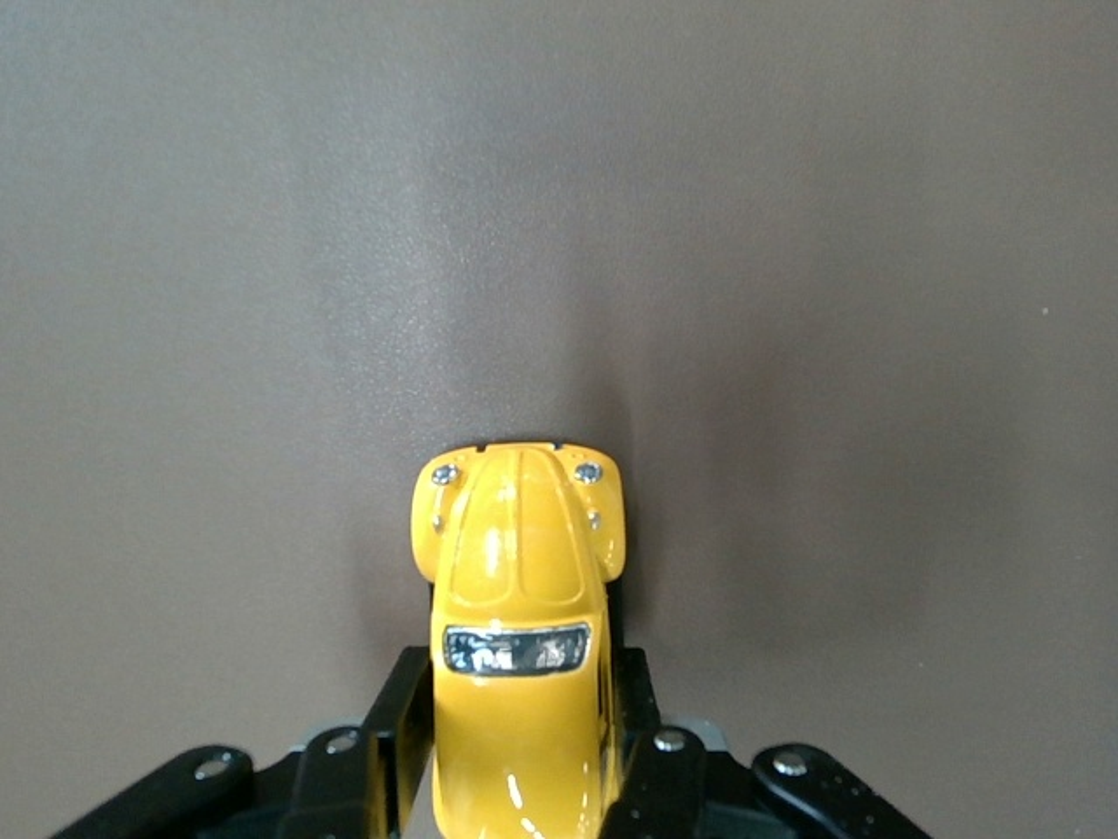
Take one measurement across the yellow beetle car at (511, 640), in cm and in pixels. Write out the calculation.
Real span ≈ 3.7 cm
Edge pixels: (432, 640), (608, 640)
Span in the image = 608 - 432 = 176 px
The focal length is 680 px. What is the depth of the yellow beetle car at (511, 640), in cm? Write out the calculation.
Depth = focal length × real span / span in the image = 680 × 3.7 / 176 = 14.3 cm
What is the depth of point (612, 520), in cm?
15.0
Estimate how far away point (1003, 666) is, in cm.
16.6
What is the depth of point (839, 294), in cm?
15.4
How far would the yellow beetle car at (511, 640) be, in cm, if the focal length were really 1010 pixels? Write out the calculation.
Depth = focal length × real span / span in the image = 1010 × 3.7 / 176 = 21.2 cm
